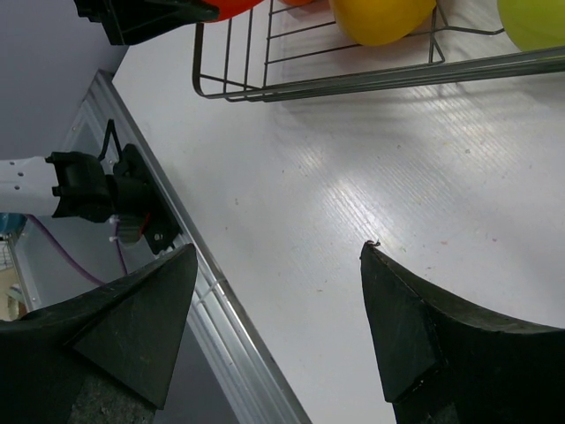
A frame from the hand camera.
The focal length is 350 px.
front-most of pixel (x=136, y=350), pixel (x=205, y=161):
pixel (x=136, y=350)
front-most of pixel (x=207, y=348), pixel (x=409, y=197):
pixel (x=409, y=197)
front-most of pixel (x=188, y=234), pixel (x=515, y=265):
pixel (x=515, y=265)
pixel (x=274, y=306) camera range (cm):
43.3
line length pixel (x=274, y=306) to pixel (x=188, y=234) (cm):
17.4
